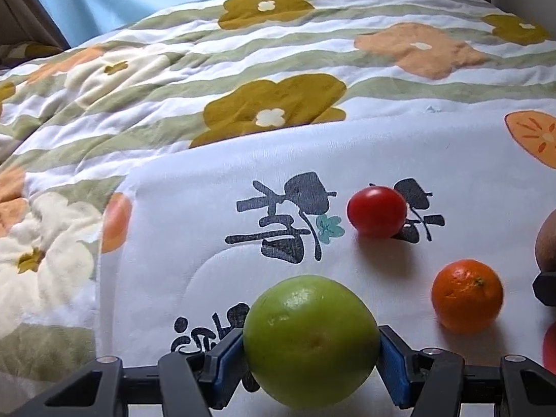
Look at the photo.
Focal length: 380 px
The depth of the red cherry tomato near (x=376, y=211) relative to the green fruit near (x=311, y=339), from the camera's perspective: farther.
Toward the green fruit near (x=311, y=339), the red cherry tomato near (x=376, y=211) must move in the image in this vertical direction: down.
